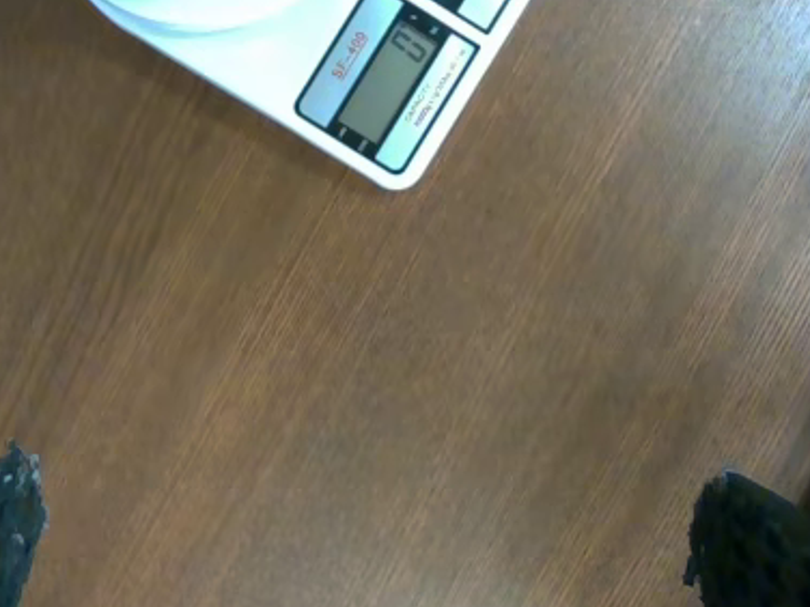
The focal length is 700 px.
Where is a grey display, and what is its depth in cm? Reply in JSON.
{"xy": [408, 50], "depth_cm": 30.4}
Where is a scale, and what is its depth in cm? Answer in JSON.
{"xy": [345, 22], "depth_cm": 30.3}
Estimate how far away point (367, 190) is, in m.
0.321
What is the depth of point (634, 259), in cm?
31.3
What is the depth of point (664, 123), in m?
0.314
